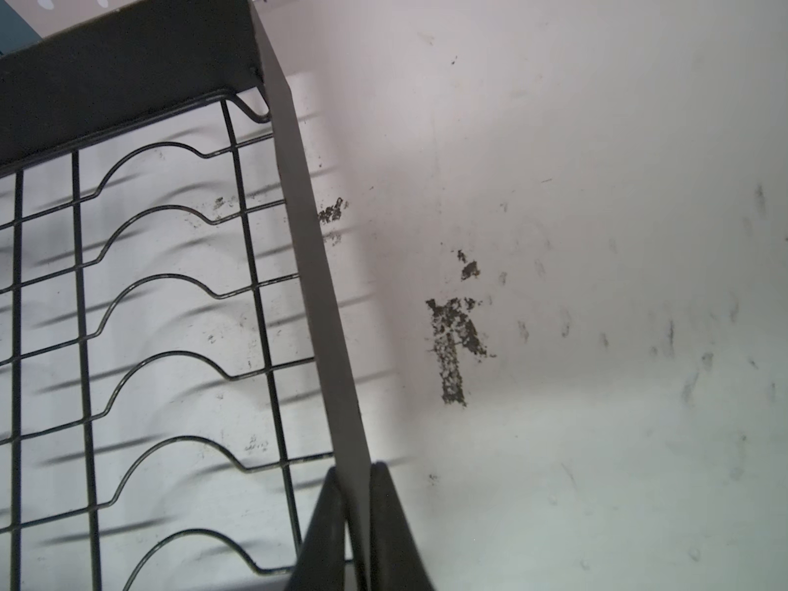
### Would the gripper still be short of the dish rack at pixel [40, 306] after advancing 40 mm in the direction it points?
yes

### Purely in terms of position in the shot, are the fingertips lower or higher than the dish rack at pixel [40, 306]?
lower

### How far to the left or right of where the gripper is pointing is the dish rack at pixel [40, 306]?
left: 0.166 m

